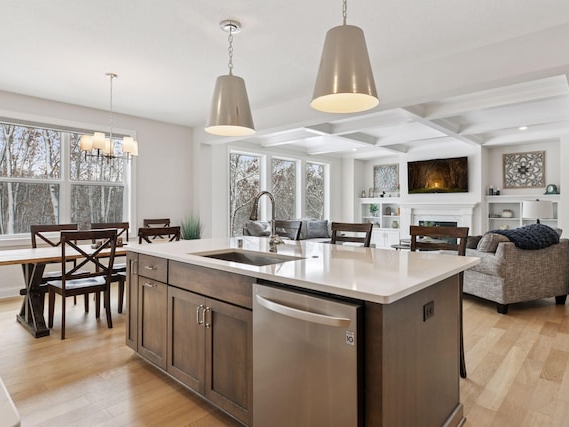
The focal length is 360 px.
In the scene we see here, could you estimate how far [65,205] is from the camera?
488cm

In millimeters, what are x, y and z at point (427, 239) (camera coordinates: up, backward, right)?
(-472, -6481, 2602)

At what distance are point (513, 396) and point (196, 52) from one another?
3548mm

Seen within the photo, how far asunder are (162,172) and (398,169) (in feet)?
19.2

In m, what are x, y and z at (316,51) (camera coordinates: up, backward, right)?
(1.46, -3.22, 0.29)

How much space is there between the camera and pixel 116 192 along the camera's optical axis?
5394 millimetres

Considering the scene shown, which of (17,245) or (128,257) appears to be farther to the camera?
(17,245)

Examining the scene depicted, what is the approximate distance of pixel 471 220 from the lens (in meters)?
7.36

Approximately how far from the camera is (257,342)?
1651 millimetres

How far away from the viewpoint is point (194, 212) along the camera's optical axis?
6.18 metres

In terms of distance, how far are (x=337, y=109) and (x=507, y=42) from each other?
6.61ft

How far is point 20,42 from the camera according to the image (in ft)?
10.1

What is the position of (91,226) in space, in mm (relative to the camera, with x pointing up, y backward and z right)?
(-163, -4568, -2423)

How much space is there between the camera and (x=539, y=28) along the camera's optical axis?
2.75 m

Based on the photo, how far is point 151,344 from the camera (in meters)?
2.45

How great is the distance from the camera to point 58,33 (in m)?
2.93

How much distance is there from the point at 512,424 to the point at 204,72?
3.77 metres

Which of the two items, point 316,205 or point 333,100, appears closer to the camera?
point 333,100

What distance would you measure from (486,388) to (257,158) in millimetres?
5861

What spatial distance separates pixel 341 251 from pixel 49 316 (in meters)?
2.85

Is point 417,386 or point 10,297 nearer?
point 417,386

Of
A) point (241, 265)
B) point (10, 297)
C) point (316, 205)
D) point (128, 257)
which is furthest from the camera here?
point (316, 205)

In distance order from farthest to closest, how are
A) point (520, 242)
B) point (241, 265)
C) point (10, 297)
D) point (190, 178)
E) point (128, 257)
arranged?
point (190, 178) → point (10, 297) → point (520, 242) → point (128, 257) → point (241, 265)
